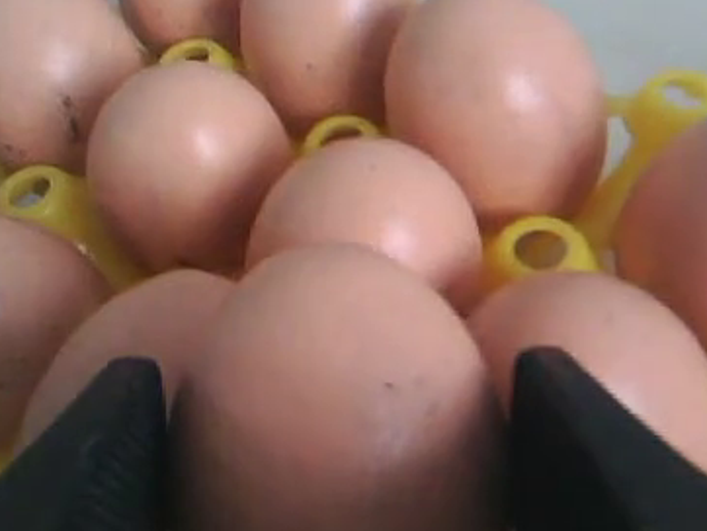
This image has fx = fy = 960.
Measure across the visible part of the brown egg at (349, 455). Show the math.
Real size ≈ 3.8 cm
Opposite edges: (170, 455), (502, 455)
Apparent size = 502 - 170 = 332 px
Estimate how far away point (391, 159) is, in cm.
15.5
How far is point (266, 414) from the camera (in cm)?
10.2
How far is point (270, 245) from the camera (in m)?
0.158
